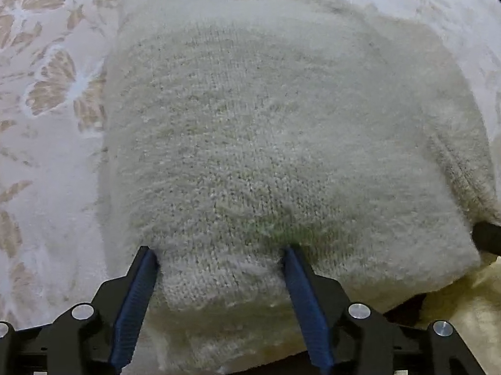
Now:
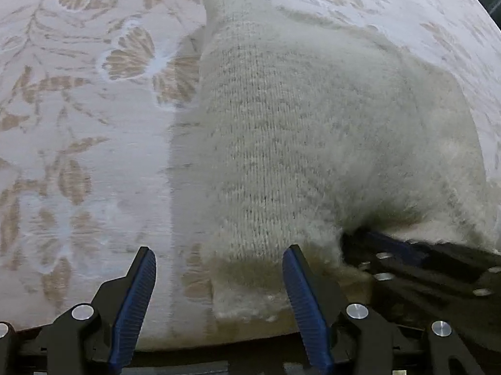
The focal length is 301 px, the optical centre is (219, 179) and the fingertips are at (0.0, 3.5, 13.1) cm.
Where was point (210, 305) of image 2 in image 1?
[154, 355]
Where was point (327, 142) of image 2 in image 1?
[261, 132]
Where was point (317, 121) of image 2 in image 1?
[244, 110]
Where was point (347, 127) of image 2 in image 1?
[295, 103]
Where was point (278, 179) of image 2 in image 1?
[188, 202]
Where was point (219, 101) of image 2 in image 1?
[121, 115]
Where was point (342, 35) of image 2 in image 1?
[285, 2]
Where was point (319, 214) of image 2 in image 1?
[253, 234]
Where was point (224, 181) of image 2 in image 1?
[131, 217]
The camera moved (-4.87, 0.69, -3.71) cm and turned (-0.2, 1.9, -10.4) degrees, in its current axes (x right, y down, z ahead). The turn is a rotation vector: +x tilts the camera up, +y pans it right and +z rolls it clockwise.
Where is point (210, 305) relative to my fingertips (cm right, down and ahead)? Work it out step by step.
In image 1: (154, 355)
Lens distortion: too large to triangulate
Estimated depth ≈ 18.5 cm
Right of the camera ≈ -0.6 cm
Down from the camera ≈ 8.2 cm
From the fingertips = (right, down, depth) − fingertips = (-0.6, 8.2, 18.5) − (0.0, 3.5, 13.1) = (-0.6, 4.7, 5.4) cm
Would the fingertips close on that exact spot? no
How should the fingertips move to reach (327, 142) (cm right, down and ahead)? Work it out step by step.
In image 1: (261, 132)
Lens distortion: too large to triangulate
Estimated depth ≈ 16.3 cm
Right of the camera ≈ 6.2 cm
Down from the camera ≈ -2.1 cm
From the fingertips = (right, down, depth) − fingertips = (6.2, -2.1, 16.3) − (0.0, 3.5, 13.1) = (6.2, -5.6, 3.2) cm
Would the fingertips close on that exact spot? no
